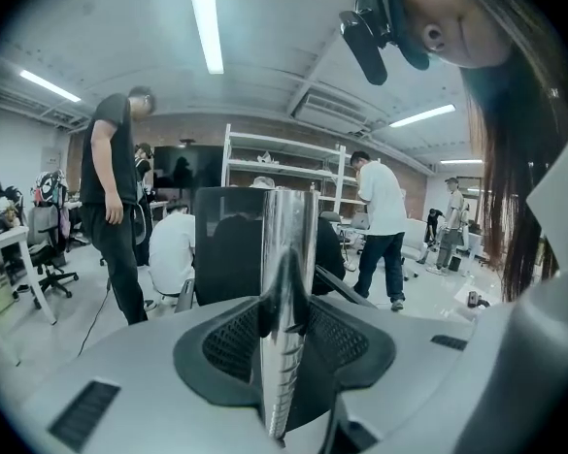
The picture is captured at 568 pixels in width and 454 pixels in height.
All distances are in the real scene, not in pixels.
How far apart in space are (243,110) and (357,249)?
148.59 inches

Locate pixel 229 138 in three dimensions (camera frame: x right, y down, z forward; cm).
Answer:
(-86.9, -142.2, 206.3)

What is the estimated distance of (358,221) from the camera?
1660mm

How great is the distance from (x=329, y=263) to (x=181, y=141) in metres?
2.84

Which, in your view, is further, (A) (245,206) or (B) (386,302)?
(B) (386,302)

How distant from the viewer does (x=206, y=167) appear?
2.17m

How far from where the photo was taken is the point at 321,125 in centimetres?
279.8

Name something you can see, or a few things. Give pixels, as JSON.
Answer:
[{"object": "wand", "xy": [286, 272]}]

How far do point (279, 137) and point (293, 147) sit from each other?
1.953 feet

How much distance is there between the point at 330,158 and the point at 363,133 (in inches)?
43.00

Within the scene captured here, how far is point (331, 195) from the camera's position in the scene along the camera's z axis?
3253mm

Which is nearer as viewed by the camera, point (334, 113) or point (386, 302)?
point (386, 302)

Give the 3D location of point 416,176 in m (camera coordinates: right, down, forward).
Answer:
(4.798, -1.850, 4.124)

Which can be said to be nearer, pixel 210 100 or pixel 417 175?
pixel 210 100

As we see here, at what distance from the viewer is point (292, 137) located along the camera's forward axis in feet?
9.33

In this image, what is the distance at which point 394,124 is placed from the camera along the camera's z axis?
206.0 cm

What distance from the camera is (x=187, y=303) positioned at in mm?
352

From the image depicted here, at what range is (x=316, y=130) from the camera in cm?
294.0
